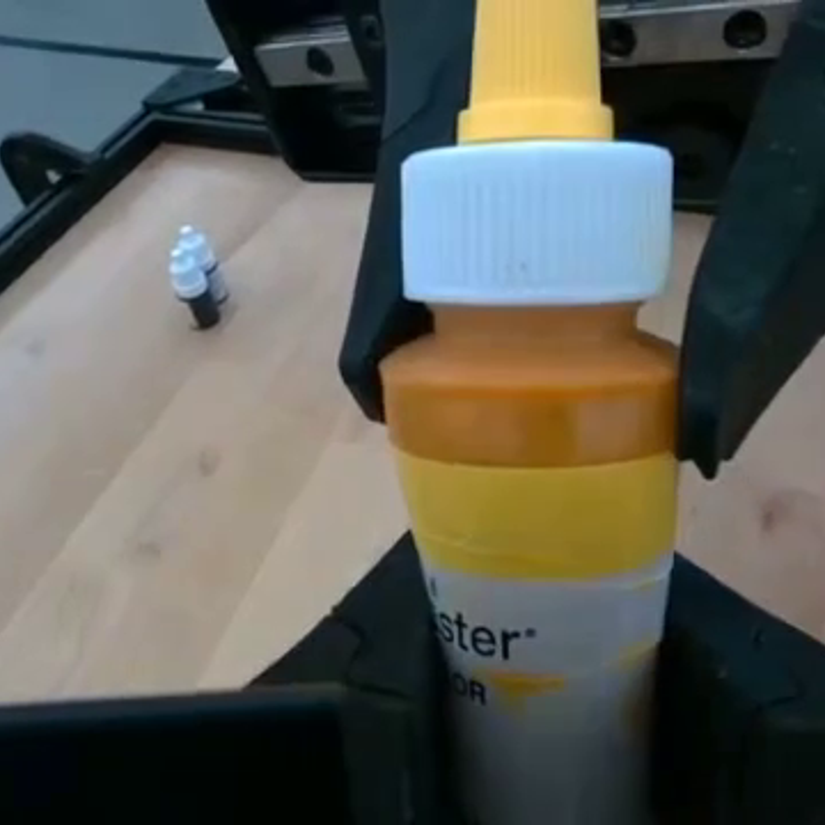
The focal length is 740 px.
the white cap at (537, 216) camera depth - 64mm
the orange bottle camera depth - 64mm
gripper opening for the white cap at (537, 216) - 13mm
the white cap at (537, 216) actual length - 25mm
